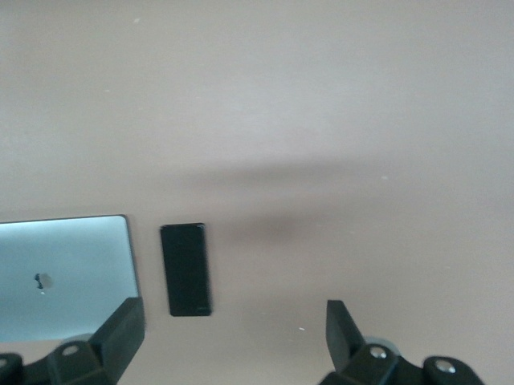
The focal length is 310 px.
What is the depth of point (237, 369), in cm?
54.3
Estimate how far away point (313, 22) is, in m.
0.440
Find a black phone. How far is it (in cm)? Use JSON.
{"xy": [185, 252], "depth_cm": 50.1}
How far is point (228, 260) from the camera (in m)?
0.509
